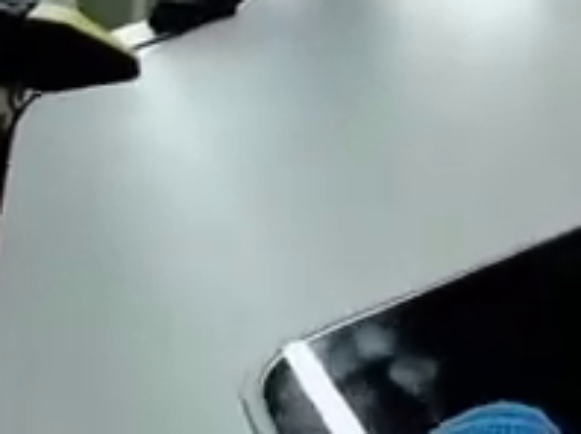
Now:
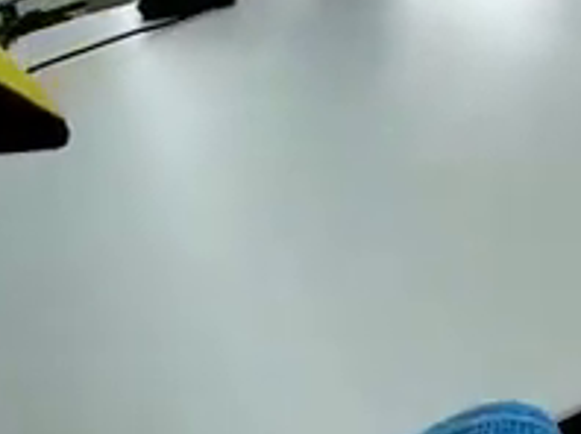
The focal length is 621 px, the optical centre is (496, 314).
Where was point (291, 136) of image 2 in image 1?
[296, 108]
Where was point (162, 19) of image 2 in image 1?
[171, 31]
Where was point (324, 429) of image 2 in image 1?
[330, 288]
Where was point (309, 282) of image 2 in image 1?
[317, 201]
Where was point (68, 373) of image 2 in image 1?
[129, 280]
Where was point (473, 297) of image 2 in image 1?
[445, 199]
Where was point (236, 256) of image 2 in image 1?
[258, 191]
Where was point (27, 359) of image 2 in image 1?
[93, 277]
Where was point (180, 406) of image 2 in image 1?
[220, 287]
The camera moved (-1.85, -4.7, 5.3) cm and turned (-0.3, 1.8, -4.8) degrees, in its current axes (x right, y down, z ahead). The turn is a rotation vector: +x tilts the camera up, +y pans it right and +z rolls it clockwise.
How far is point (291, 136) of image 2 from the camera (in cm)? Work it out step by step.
Same point in image 1: (296, 108)
Lens distortion: too large to triangulate
Estimated depth ≈ 28.7 cm
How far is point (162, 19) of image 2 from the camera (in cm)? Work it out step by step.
Same point in image 1: (171, 31)
Lens distortion: too large to triangulate
Estimated depth ≈ 45.3 cm
